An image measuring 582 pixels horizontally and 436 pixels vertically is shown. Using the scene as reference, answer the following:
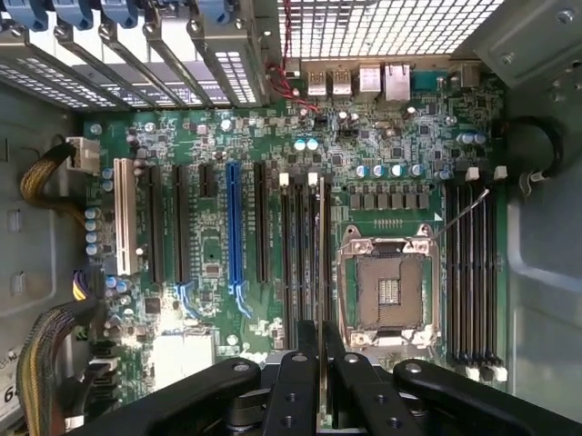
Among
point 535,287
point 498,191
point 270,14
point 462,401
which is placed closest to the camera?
point 462,401

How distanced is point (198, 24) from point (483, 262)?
9.70 inches

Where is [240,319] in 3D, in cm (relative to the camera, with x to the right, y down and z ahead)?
(-3.8, 7.5, 27.4)

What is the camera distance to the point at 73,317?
205mm

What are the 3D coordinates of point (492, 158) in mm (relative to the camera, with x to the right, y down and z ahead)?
(152, -48, 267)

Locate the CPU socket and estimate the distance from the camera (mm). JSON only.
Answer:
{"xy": [388, 291], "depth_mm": 271}

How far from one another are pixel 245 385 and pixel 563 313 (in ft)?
0.71

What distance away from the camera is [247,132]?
0.886 ft

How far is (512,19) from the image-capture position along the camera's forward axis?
0.18 m

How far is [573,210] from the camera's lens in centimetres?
20.9

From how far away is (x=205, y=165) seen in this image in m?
0.26

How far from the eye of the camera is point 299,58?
23.0cm

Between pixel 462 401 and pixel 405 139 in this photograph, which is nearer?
pixel 462 401

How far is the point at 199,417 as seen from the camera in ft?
0.28

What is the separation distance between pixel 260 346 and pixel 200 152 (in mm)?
155

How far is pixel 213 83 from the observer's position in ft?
0.73

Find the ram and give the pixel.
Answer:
(323,263)

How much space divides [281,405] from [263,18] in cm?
17.5
